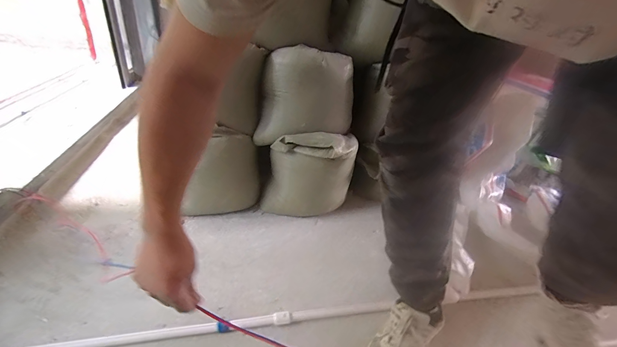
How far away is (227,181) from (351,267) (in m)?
0.490

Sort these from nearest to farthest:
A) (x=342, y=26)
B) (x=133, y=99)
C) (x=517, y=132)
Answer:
1. (x=342, y=26)
2. (x=517, y=132)
3. (x=133, y=99)

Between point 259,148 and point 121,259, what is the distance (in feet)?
1.748

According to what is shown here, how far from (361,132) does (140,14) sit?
206.5 centimetres

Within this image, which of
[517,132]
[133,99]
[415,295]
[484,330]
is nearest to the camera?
[415,295]

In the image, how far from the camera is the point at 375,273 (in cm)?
88.1

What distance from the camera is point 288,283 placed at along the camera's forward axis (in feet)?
2.725

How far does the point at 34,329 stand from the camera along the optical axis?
2.175 feet

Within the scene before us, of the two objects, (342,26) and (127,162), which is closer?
(342,26)

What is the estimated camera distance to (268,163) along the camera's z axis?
3.561 ft

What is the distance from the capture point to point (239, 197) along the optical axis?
41.69 inches

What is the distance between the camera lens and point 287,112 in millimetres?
908

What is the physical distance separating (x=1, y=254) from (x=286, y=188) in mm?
818

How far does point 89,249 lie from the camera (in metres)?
0.865

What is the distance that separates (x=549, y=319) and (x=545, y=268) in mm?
269

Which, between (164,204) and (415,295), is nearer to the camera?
(164,204)

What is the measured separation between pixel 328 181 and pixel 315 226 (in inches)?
6.99

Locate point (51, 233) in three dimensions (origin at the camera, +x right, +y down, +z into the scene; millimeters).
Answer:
(-764, 179, 893)

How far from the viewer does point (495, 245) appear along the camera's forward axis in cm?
131.8

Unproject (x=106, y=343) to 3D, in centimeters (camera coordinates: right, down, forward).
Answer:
(-43.8, 36.9, 65.0)

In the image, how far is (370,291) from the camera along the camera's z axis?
825 millimetres

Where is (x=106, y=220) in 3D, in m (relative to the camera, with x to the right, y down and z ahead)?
(-0.691, 0.160, 1.025)

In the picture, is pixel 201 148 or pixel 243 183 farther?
pixel 243 183
